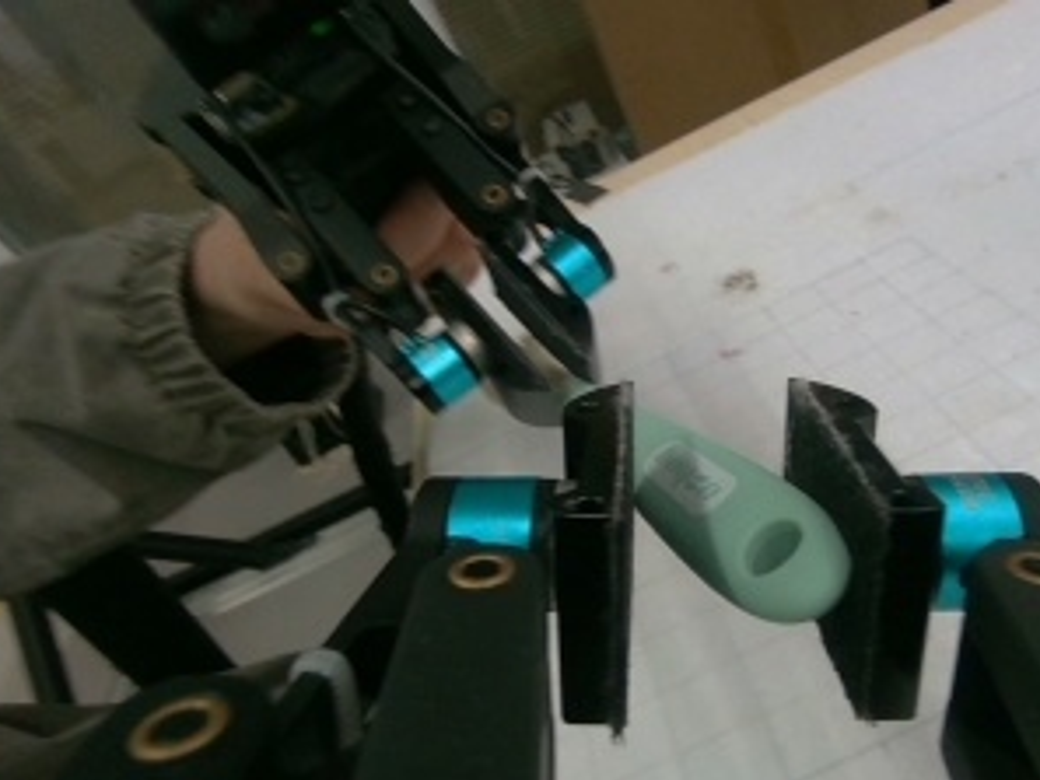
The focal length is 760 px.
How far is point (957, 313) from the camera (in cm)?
28.8
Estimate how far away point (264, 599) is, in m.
1.43
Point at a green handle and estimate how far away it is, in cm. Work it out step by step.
Location: (751, 533)
Endpoints: (697, 568), (760, 467)
Span in pixels = √((760 - 697)² + (568 - 467)²) = 119 px
True span ≈ 1.4 cm
Depth = focal length · true span / span in pixels = 760 · 1.4 / 119 = 8.9 cm
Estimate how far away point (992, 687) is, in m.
0.07
